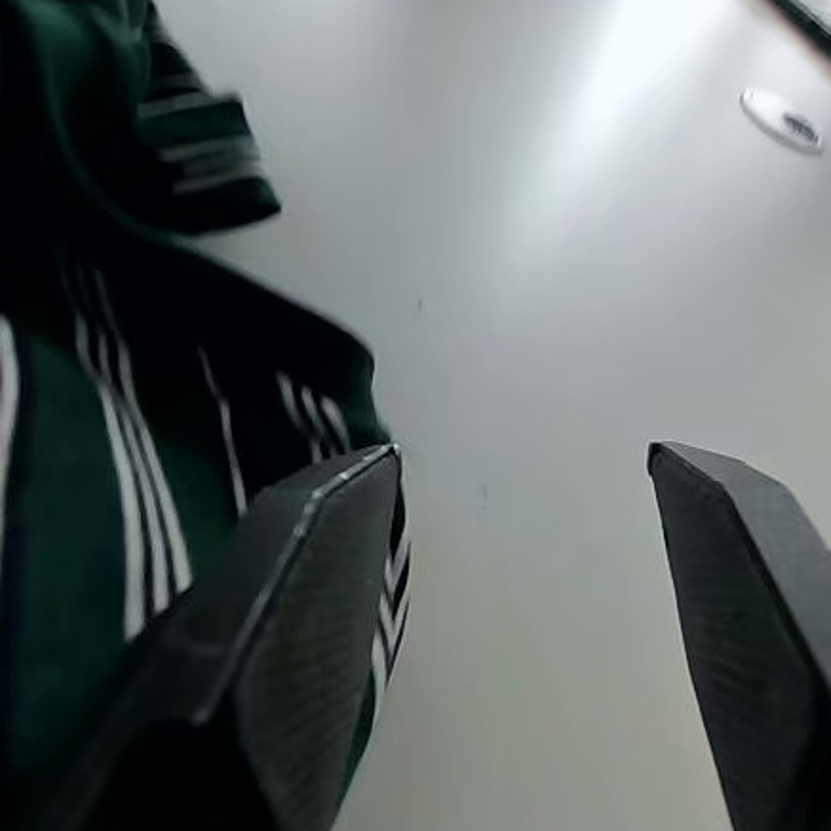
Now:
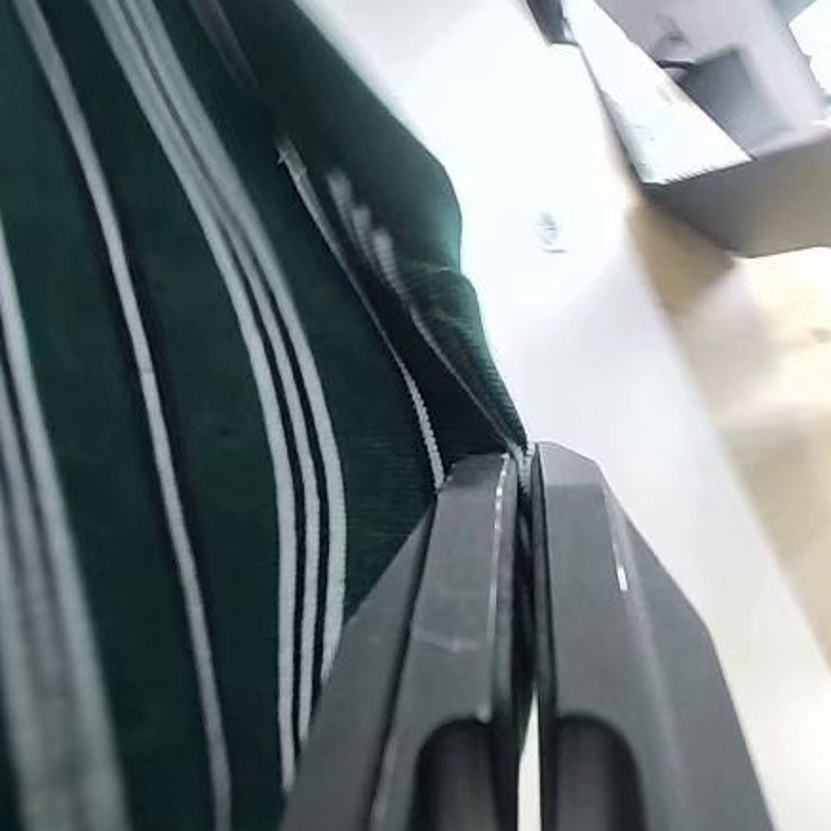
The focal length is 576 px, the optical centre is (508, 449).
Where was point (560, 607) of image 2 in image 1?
moved
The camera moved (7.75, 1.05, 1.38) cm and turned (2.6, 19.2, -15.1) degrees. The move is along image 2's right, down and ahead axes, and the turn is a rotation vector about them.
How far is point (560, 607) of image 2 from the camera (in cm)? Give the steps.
Match in image 1: it moved, so can't triangulate
Depth ≈ 5.7 cm
